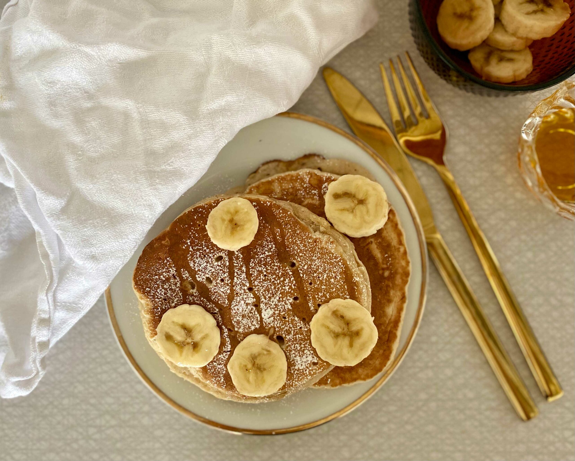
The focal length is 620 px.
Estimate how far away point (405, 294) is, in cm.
34.2
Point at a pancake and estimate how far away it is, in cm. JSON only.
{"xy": [250, 286], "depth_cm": 32.4}
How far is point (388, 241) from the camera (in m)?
0.339
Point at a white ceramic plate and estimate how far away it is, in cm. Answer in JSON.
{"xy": [216, 182], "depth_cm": 35.1}
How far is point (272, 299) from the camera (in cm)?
32.3
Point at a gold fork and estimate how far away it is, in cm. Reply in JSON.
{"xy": [431, 152], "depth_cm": 36.0}
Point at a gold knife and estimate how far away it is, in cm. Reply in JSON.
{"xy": [435, 243], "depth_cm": 36.0}
